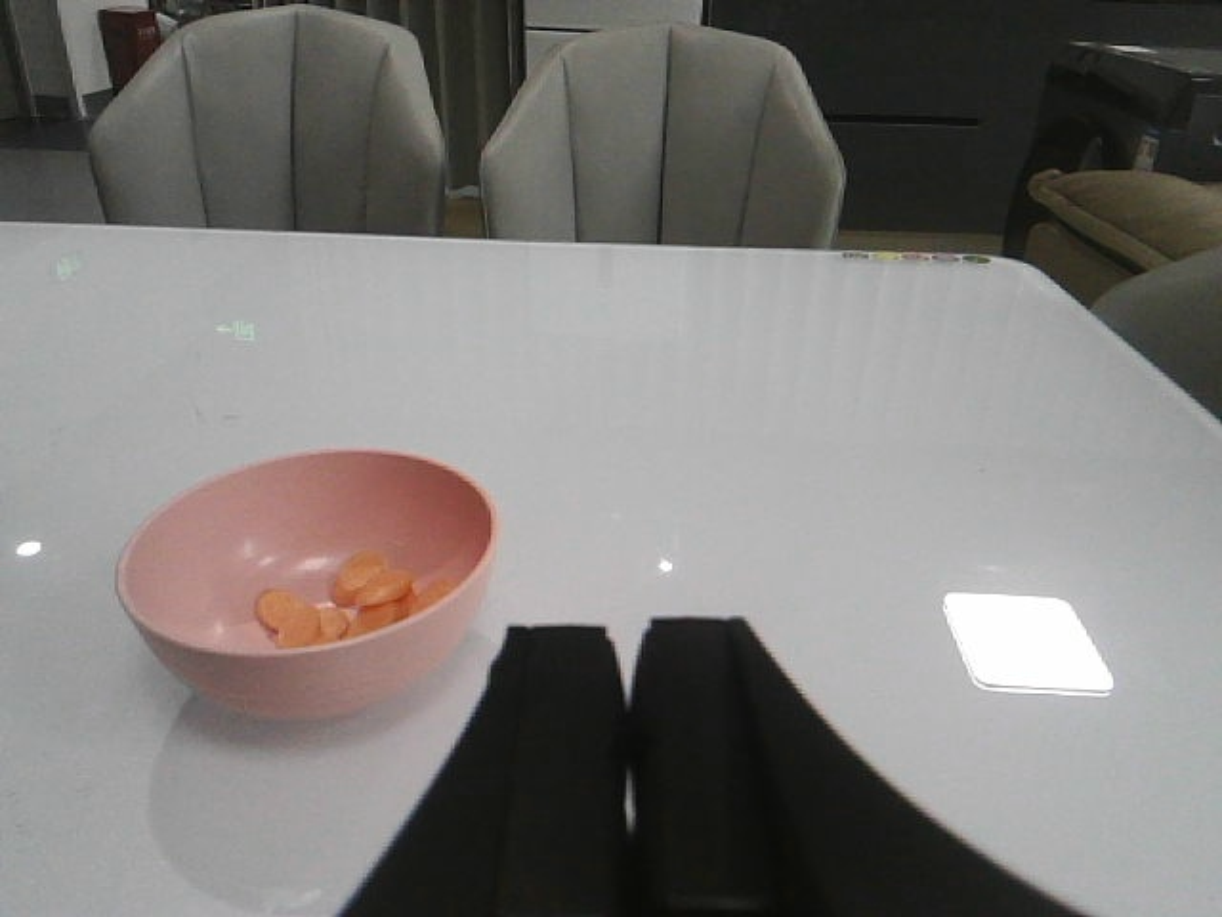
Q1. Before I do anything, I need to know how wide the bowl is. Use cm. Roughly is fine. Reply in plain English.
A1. Just about 13 centimetres.

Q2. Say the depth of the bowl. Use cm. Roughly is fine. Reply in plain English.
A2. That's 41 centimetres.

